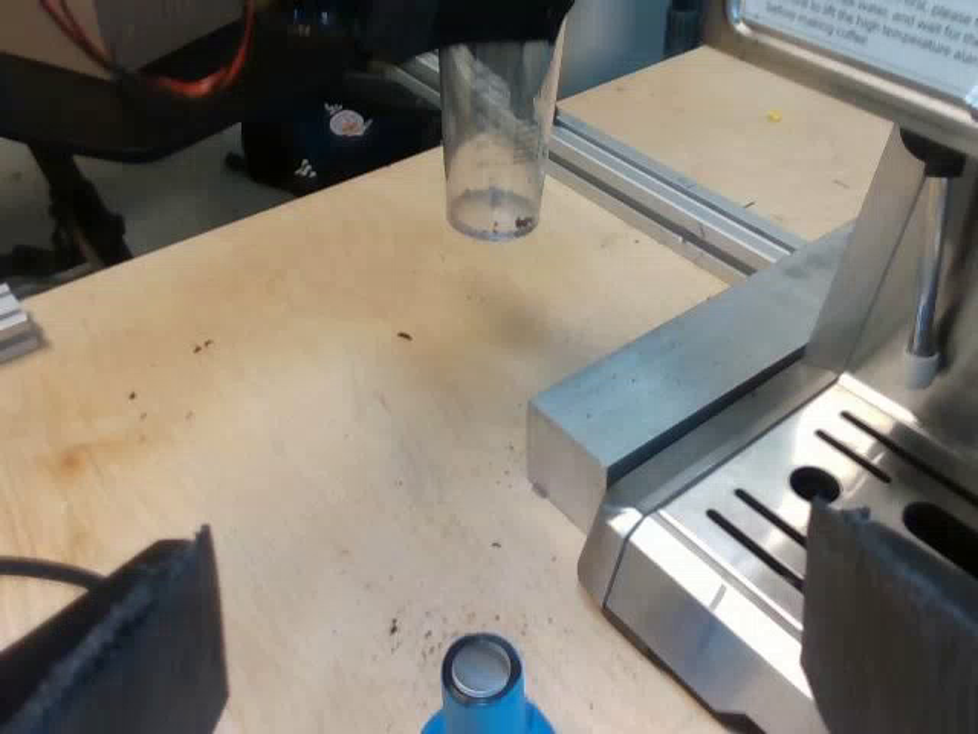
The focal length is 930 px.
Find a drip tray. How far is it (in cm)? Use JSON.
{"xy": [708, 587], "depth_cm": 31.5}
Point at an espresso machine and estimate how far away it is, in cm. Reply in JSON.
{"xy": [761, 467], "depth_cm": 35.3}
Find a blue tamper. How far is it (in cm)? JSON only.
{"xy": [483, 696], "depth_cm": 27.3}
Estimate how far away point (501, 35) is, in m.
0.316
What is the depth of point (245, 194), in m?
1.821
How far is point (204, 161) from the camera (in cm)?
191.4
